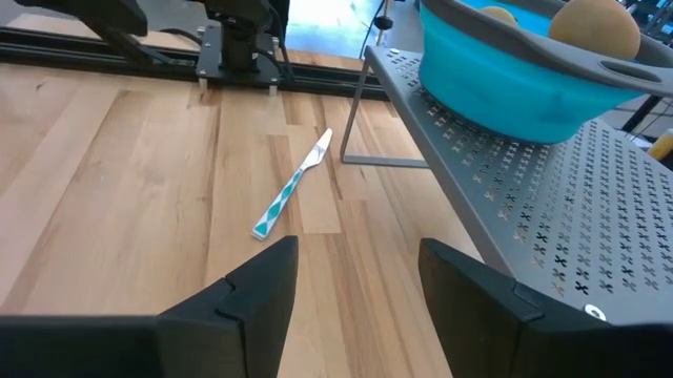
<question>Is a bowl in the frame? Yes or no?</question>
<answer>yes</answer>
<question>Estimate how far from the lens the surface at (258, 170) is.</question>
<answer>41.1 centimetres</answer>
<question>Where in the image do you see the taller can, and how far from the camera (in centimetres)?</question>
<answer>This photo doesn't show any taller can.</answer>
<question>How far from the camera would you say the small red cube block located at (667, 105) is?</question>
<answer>The camera can't see the small red cube block from here.</answer>
